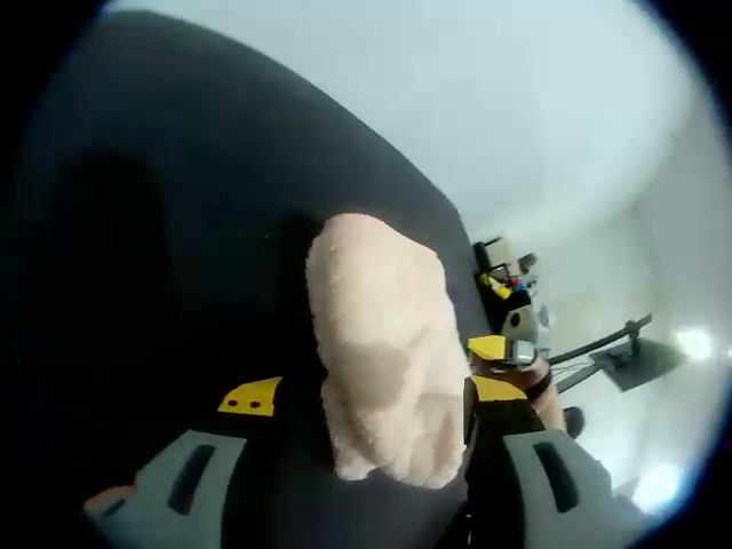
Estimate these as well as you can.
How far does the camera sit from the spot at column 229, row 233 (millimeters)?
122
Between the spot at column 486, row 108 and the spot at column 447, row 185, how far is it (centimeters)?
31.1
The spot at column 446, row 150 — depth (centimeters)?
54.2
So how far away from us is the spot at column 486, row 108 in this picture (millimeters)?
407
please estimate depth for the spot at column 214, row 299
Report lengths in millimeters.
103
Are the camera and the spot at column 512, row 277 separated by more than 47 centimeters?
Yes.
